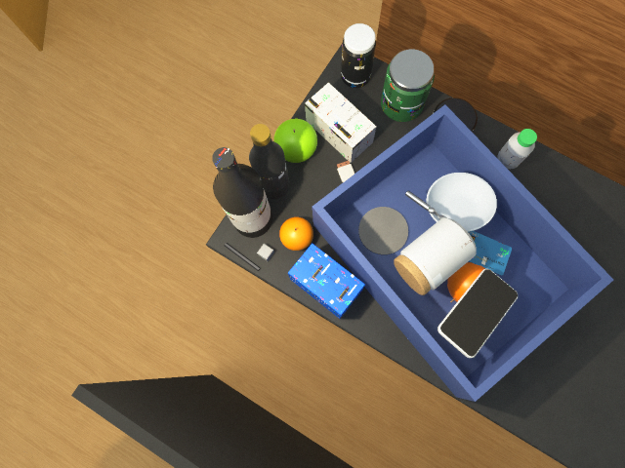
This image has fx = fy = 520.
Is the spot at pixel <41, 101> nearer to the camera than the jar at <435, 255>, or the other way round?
It's the jar at <435, 255>.

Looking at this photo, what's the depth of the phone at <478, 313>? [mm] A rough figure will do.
Maybe 841 millimetres.

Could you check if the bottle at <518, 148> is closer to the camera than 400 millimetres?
no

